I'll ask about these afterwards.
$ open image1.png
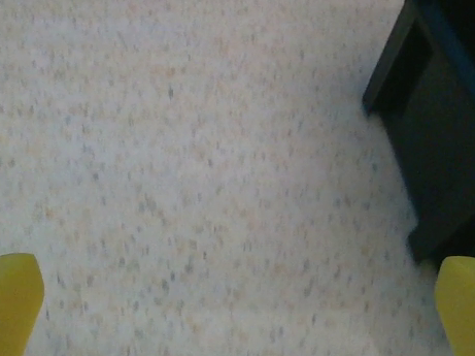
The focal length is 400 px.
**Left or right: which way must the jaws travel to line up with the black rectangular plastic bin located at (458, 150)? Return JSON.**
{"result": "right"}

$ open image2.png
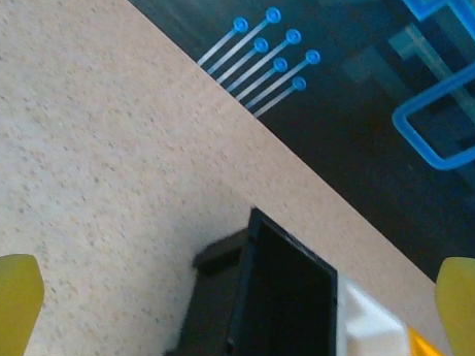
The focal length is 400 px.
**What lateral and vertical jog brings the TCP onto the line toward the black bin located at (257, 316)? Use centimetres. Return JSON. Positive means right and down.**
{"right_cm": 2.1, "down_cm": 27.7}

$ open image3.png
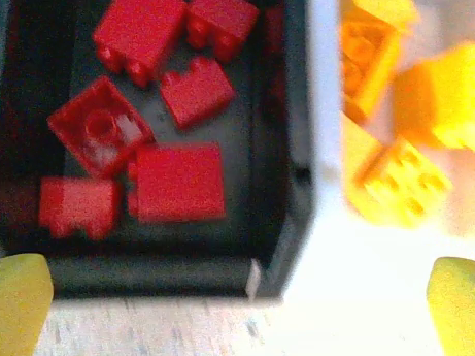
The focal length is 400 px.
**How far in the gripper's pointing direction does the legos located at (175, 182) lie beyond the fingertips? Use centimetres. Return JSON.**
{"result_cm": 8.2}

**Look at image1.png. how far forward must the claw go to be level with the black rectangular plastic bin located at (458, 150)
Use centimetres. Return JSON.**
{"result_cm": 7.5}

